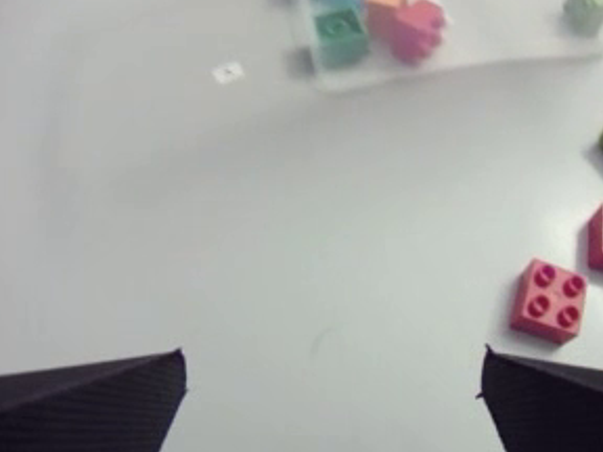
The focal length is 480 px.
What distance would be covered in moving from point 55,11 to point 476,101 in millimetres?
389

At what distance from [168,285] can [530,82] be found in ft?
0.86

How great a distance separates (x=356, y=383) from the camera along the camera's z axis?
0.694 ft

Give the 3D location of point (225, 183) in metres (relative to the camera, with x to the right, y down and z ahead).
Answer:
(-0.044, -0.025, 0.269)

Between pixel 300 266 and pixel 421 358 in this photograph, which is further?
pixel 300 266

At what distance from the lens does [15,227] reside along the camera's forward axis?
27.4 centimetres

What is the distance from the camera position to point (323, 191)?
0.26 meters

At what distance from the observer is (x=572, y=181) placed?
0.812 feet

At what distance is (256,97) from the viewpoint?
0.30 metres

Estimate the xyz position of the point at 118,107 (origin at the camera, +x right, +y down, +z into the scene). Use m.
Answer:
(-0.129, -0.083, 0.308)

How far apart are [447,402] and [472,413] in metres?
0.01

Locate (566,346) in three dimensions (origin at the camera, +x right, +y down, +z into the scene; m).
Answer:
(0.132, 0.060, 0.206)

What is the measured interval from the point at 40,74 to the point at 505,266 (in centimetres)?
37.4

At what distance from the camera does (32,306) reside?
9.72 inches

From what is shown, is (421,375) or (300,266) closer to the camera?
(421,375)

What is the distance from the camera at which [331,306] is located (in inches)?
9.06

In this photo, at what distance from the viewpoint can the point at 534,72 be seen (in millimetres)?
288

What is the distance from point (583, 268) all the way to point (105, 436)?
240 mm

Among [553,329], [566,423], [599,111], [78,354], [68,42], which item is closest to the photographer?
[566,423]

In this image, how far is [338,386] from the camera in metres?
0.21

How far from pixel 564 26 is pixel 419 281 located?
0.682 ft

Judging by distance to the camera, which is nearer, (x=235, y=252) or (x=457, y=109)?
(x=235, y=252)

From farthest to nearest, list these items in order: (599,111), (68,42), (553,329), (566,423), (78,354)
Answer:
1. (68,42)
2. (599,111)
3. (78,354)
4. (553,329)
5. (566,423)
